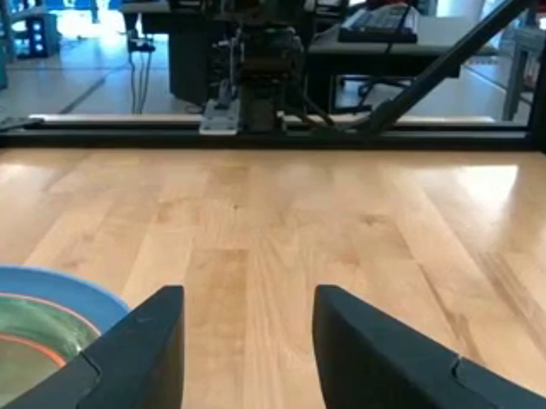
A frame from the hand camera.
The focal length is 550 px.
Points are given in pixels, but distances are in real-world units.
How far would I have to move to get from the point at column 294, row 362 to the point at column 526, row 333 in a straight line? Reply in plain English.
Just about 6 in.
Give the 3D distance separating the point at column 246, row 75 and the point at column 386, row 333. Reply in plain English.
Close to 27 in.
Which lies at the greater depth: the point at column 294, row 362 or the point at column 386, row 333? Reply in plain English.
The point at column 294, row 362 is further away.
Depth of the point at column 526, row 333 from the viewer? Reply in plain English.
The point at column 526, row 333 sits about 15 in away.
